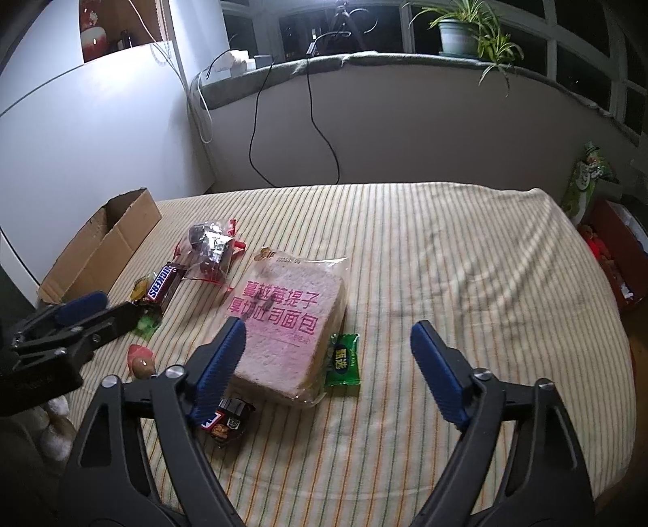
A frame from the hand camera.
Prompt: Measure how far the surface at 311,112 and the green packet at 343,360 are from each other. I need it in cm. Number only.
Response: 56.1

Prompt: Measure how far the surface at 188,129 and the single bread bag at 290,320 are from each other. I need it in cm. Number only.
Response: 69.9

Prompt: Measure how far the surface at 481,384 and the surface at 187,193 are from each other. I need it in cm. Number only.
Response: 76.0

Prompt: Measure how far the surface at 157,355 and the surface at 177,193 are from each other. I need it in cm. Number only.
Response: 54.8

Prompt: checking depth order, the surface at 481,384 or the green packet at 343,360 nearer the camera?
Response: surface at 481,384

